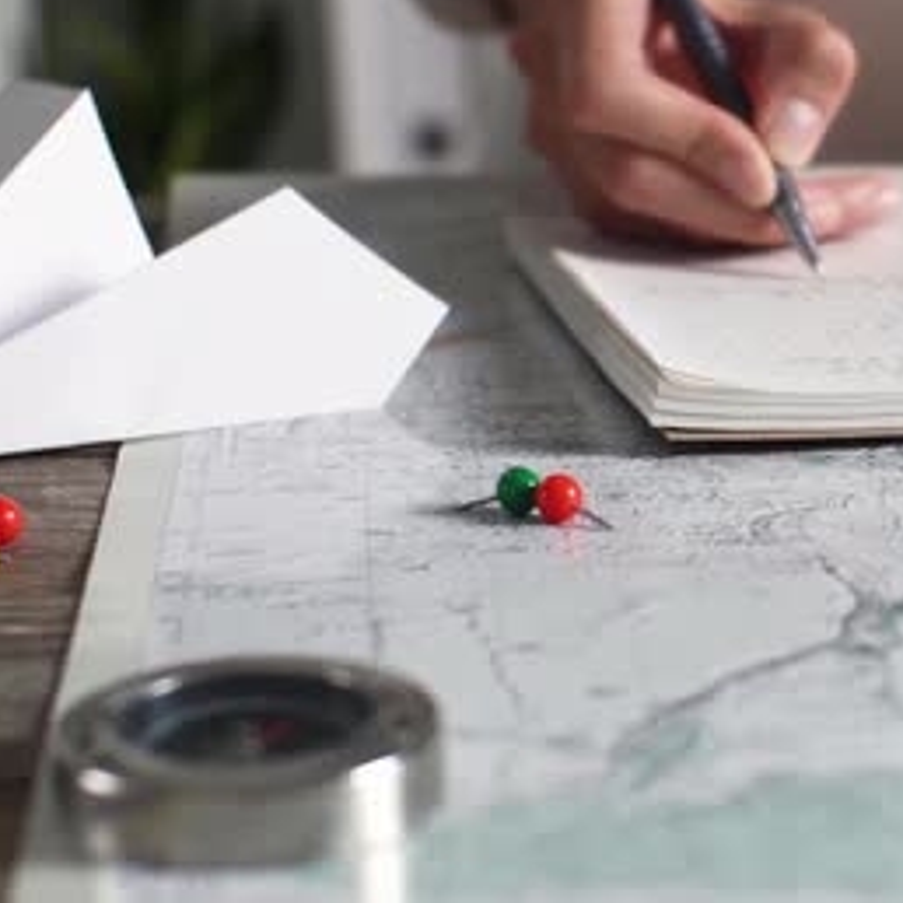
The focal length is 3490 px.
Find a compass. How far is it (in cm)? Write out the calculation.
Position in the image: (250, 761)
Opposite edges: (57, 771), (439, 754)
Apparent size = sqrt((439 - 57)^2 + (771 - 754)^2) = 382 px
Physical size: about 5.6 cm
Distance from the camera = focal length * physical size / apparent size = 3490 * 5.6 / 382 = 51.2 cm
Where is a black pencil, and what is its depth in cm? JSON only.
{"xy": [684, 5], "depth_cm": 79.7}
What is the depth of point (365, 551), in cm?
59.8
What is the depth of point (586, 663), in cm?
55.6
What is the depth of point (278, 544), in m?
0.600
